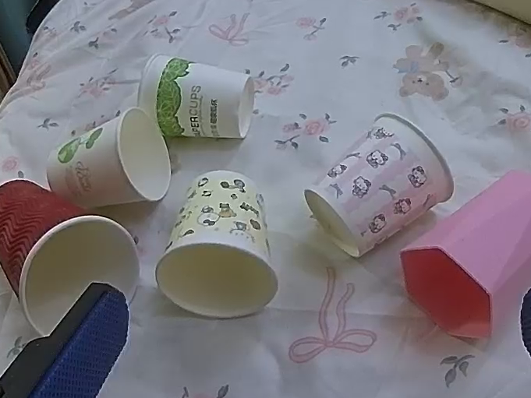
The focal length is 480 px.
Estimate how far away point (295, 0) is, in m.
0.54
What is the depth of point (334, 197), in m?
0.27
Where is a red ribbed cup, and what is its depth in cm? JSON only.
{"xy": [47, 247], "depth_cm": 22.9}
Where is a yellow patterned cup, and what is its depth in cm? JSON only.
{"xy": [222, 247], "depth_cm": 24.4}
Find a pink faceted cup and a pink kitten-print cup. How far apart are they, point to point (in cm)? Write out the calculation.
Pink faceted cup: at (479, 247), depth ≈ 22.9 cm
Pink kitten-print cup: at (383, 194), depth ≈ 26.9 cm
Difference in the image plane ≈ 5.1 cm
Depth difference = 26.9 - 22.9 = 4.0 cm
Straight-line distance = √(difference in the image plane² + depth difference²) = √(5.1² + 4.0²) = 6.5 cm
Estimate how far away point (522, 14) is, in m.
0.42
